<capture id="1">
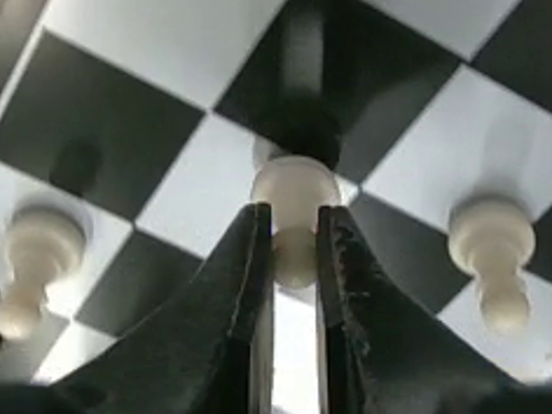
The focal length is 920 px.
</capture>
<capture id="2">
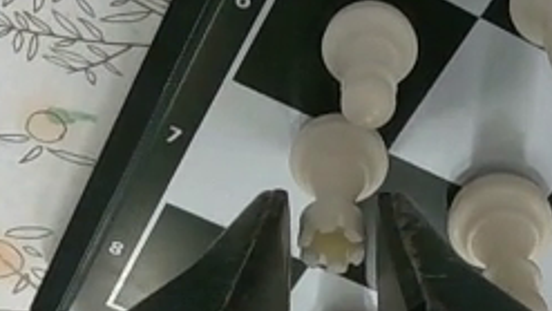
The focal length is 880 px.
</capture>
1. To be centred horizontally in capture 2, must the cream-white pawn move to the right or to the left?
left
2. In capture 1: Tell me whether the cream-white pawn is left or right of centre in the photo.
right
